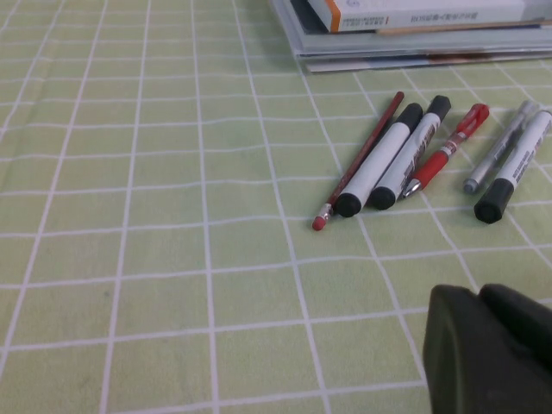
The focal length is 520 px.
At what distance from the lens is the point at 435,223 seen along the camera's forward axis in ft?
1.065

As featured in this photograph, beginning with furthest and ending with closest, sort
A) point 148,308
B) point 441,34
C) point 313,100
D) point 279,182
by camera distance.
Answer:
1. point 441,34
2. point 313,100
3. point 279,182
4. point 148,308

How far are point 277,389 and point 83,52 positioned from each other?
39.2cm

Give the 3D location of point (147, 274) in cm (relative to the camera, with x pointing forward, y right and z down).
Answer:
(28.6, -6.7, 3.3)

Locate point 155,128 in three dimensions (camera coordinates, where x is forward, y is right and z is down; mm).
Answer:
(398, -87, -65)

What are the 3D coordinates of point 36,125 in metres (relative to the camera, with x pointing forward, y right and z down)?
(0.397, -0.176, -0.067)

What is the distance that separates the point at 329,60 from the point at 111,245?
0.277 metres

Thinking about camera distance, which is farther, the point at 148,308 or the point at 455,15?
the point at 455,15

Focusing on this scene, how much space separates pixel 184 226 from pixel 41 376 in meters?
0.114

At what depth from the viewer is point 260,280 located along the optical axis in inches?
11.18

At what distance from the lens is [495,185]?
33.5cm

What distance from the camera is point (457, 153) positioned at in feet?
1.264

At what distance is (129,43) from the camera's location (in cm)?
51.4

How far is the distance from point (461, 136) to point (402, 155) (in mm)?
61

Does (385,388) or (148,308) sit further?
(148,308)

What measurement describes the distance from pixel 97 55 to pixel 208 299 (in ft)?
1.048

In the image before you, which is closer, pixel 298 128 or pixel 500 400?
pixel 500 400

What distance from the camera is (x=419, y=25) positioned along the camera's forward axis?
459 millimetres

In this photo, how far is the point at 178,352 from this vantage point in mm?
249

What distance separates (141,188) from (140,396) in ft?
0.493

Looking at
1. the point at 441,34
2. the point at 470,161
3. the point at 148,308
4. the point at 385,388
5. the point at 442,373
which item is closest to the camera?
the point at 442,373

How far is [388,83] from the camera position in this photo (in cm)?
46.8

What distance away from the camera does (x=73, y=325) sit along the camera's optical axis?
259 mm
